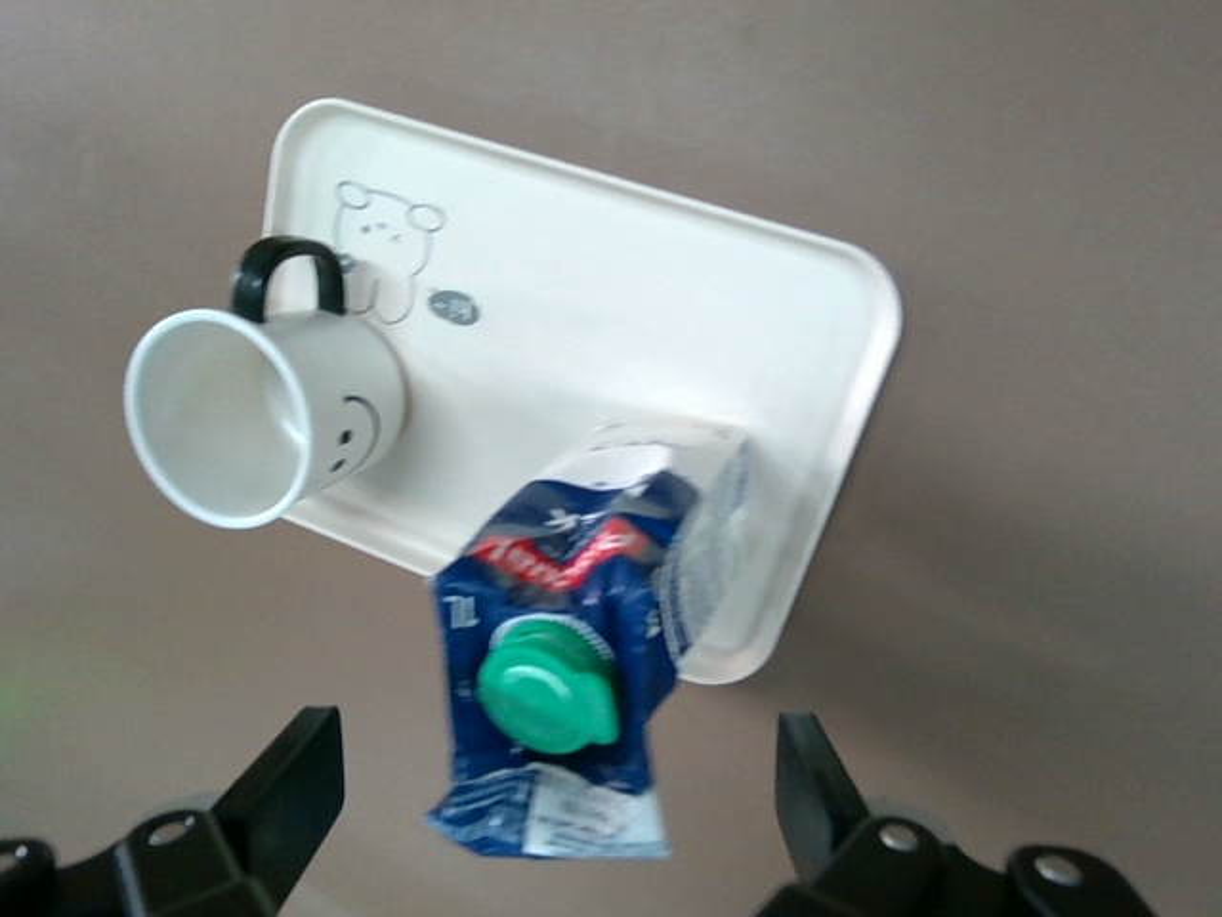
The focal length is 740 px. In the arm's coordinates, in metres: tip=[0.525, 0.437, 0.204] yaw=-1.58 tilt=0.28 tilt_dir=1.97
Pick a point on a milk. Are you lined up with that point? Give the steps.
Milk: pixel (556, 648)
Going straight down, the gripper lands at: (578, 710)
Gap right in the picture: about -0.005 m
Gap up in the picture: about 0.014 m
Picture right, in the arm's axes = (cos(yaw), sin(yaw)) = (cos(-1.58), sin(-1.58)) = (-0.009, -1.000)
Picture up, in the arm's axes = (-sin(yaw), cos(yaw)) = (1.000, -0.009)
Move = gap right * picture right + gap up * picture up = -0.005 * (-0.009, -1.000) + 0.014 * (1.000, -0.009) = (0.014, 0.005) m
New position = tip + move = (0.525, 0.437) + (0.014, 0.005) = (0.539, 0.442) m
Distance to move = sqrt(0.014^2 + 0.005^2) = 0.015 m
Lined up (within 0.02 m)? 0.015 < 0.02, so yes
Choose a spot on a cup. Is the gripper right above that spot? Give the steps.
Cup: pixel (270, 411)
Going straight down, the gripper lands at: (578, 710)
Gap right in the picture: about -0.217 m
Gap up in the picture: about 0.037 m
Picture right, in the arm's axes = (cos(yaw), sin(yaw)) = (cos(-1.58), sin(-1.58)) = (-0.009, -1.000)
Picture up, in the arm's axes = (-sin(yaw), cos(yaw)) = (1.000, -0.009)
Move = gap right * picture right + gap up * picture up = -0.217 * (-0.009, -1.000) + 0.037 * (1.000, -0.009) = (0.039, 0.217) m
New position = tip + move = (0.525, 0.437) + (0.039, 0.217) = (0.564, 0.654) m
Distance to move = sqrt(0.039^2 + 0.217^2) = 0.220 m
Lined up (within 0.02 m)? 0.220 >= 0.02, so no
